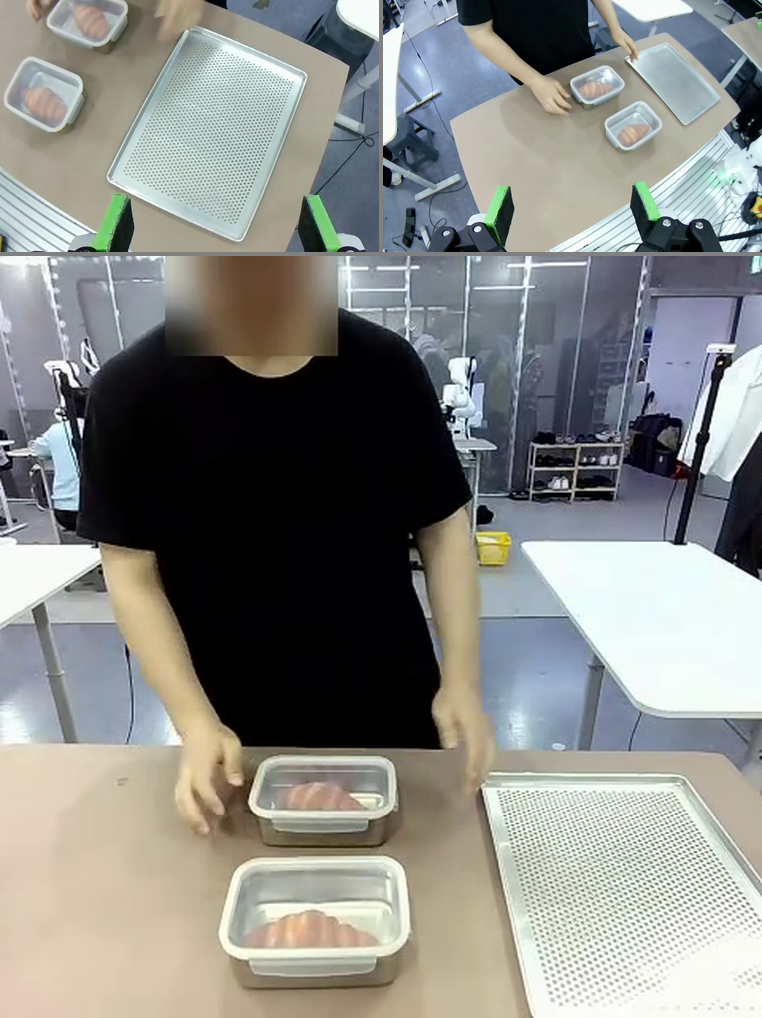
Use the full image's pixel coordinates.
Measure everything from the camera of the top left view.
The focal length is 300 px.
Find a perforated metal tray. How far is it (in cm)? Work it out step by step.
Pixel: (211, 130)
Opposite edges: (172, 213), (247, 46)
Apparent span = √((247 - 172)² + (213 - 46)²) = 183 px
Real span ≈ 40.7 cm
Distance from the camera = focal length · real span / apparent span = 300 · 40.7 / 183 = 66.7 cm
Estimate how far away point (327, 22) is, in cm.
127.2
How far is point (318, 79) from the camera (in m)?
0.683
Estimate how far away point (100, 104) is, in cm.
63.5
